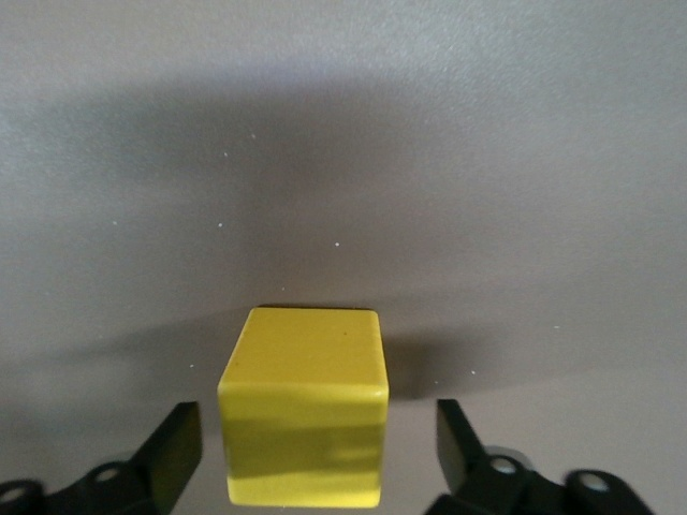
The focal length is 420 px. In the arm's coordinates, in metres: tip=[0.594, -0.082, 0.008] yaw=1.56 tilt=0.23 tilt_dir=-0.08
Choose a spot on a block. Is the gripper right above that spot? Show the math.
Block: pixel (306, 418)
Where the gripper would land: (318, 410)
Offset right in the picture ≈ -0.001 m
Offset up in the picture ≈ 0.020 m
Picture right, in the arm's axes = (cos(yaw), sin(yaw)) = (cos(1.56), sin(1.56)) = (0.011, 1.000)
Picture up, in the arm's axes = (-sin(yaw), cos(yaw)) = (-1.000, 0.011)
Move = offset right * picture right + offset up * picture up = -0.001 * (0.011, 1.000) + 0.020 * (-1.000, 0.011) = (-0.020, -0.001) m
Target = tip + move = (0.594, -0.082) + (-0.020, -0.001) = (0.574, -0.083) m
Distance to move = sqrt((-0.020)^2 + (-0.001)^2) = 0.02002 m
Lined up (within 0.02 m)? 0.02002 >= 0.02, so no
